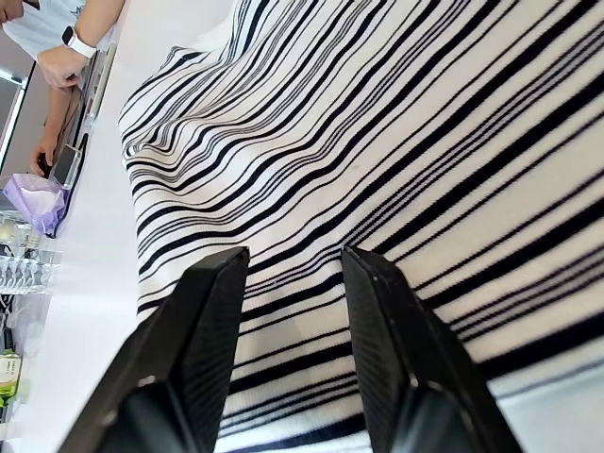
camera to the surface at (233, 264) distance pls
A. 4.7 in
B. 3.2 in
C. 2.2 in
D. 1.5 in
B
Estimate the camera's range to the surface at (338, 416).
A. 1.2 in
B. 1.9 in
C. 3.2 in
C
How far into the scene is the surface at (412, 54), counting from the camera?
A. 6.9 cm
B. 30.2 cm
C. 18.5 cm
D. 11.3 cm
D
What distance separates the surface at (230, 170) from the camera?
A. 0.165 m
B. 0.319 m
A
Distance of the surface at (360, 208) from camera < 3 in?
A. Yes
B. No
B
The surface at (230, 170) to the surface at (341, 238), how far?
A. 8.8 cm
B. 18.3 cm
A
